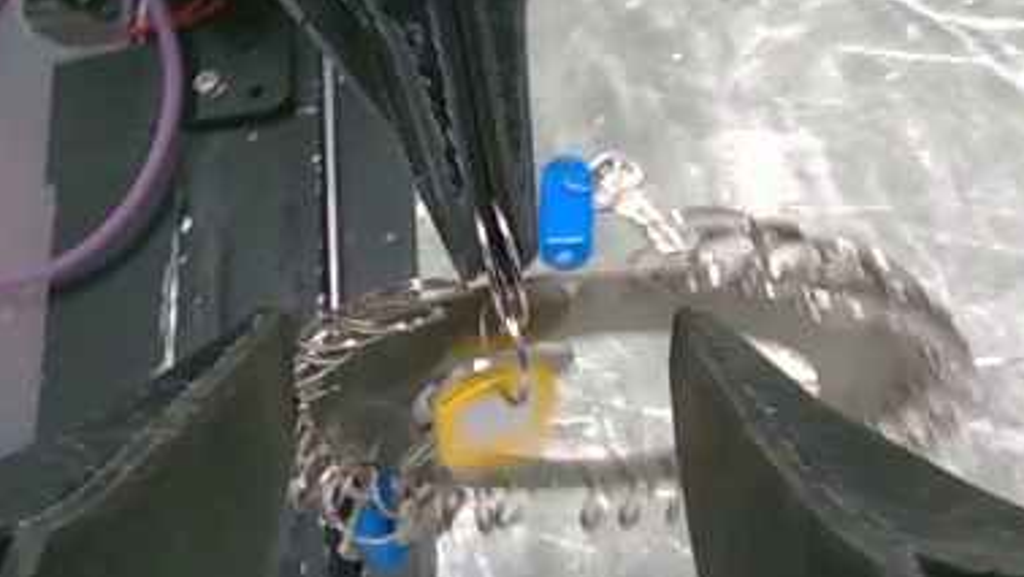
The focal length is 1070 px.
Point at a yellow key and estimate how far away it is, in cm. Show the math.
Location: (486, 429)
Endpoints: (434, 414), (553, 414)
Apparent size = 553 - 434 = 119 px
Actual size: about 2.1 cm
Depth = focal length * actual size / apparent size = 1070 * 2.1 / 119 = 18.9 cm
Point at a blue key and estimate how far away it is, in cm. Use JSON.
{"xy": [564, 190], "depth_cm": 43.4}
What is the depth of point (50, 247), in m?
0.455
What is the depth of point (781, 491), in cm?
8.7
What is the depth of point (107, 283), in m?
0.444
